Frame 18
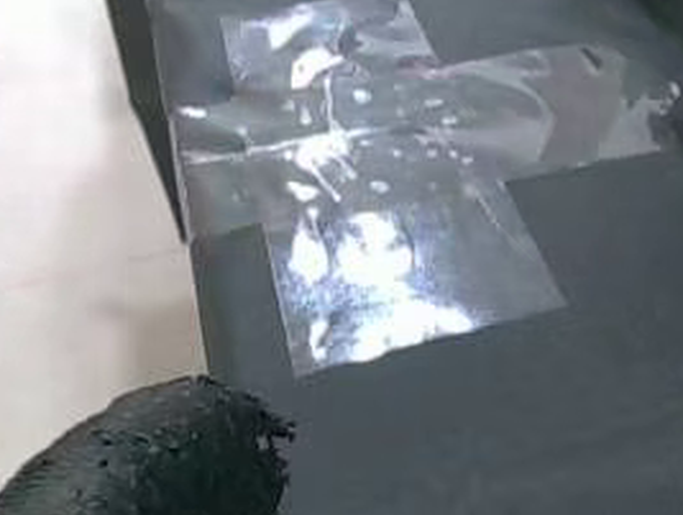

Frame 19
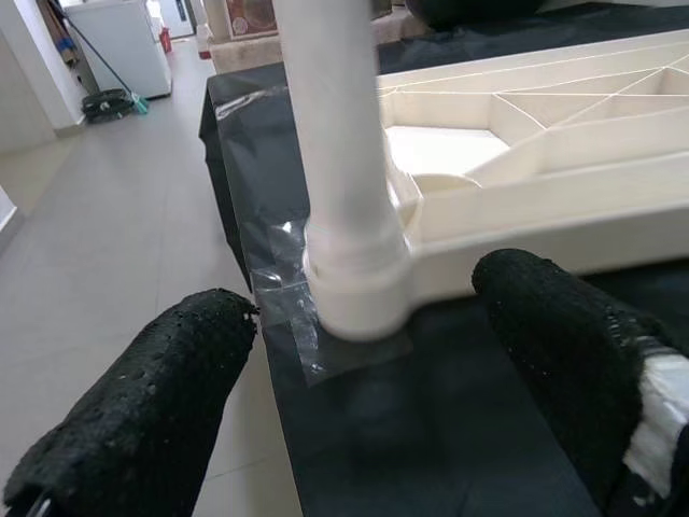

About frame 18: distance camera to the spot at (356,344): 20.8 cm
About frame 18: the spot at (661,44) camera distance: 28.5 cm
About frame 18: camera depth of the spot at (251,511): 10.2 cm
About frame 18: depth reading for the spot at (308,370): 20.4 cm
